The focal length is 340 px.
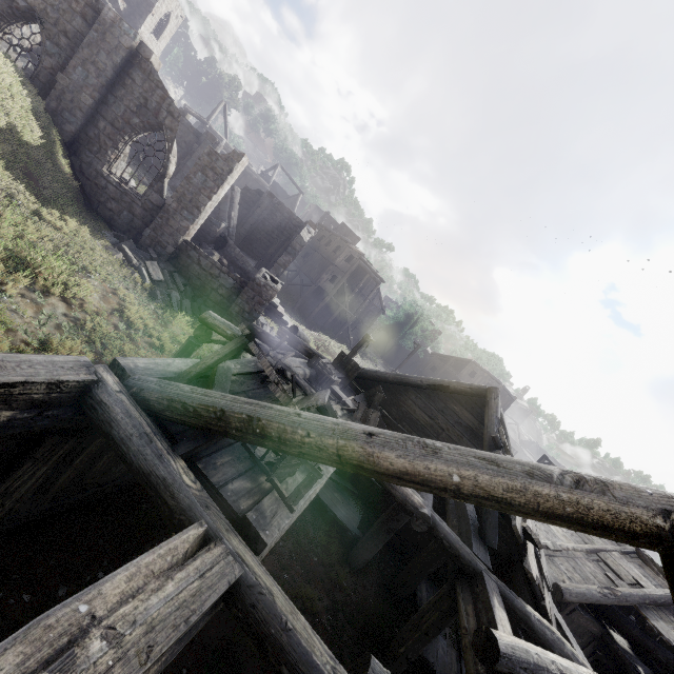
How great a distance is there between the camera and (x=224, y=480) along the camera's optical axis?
13.0 feet

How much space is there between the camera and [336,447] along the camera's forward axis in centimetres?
303

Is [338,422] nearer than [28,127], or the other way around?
[338,422]

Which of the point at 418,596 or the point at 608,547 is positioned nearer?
the point at 418,596

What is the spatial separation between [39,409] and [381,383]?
10.2m

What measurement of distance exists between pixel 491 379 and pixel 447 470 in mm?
44695

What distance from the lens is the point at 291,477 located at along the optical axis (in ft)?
15.4

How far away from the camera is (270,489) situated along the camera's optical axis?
173 inches

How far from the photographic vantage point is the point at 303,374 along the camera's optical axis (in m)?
9.00

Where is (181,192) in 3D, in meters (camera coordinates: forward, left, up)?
(14.41, 6.64, 6.19)

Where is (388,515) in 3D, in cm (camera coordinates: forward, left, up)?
(956, -145, -507)

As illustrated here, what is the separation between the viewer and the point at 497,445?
961 centimetres

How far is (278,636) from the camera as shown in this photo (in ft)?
9.47

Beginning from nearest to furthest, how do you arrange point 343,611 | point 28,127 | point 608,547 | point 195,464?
point 195,464 < point 343,611 < point 28,127 < point 608,547

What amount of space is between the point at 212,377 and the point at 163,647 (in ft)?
11.1

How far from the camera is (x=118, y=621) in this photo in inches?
84.1

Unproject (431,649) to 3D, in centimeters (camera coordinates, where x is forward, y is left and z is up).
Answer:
(877, -245, -813)

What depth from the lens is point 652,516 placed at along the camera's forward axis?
2.34m

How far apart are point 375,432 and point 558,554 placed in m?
16.2

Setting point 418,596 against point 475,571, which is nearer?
point 475,571

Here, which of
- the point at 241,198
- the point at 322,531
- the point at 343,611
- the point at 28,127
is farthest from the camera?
the point at 241,198

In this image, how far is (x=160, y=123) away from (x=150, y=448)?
1544 cm

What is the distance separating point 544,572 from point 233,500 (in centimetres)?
858
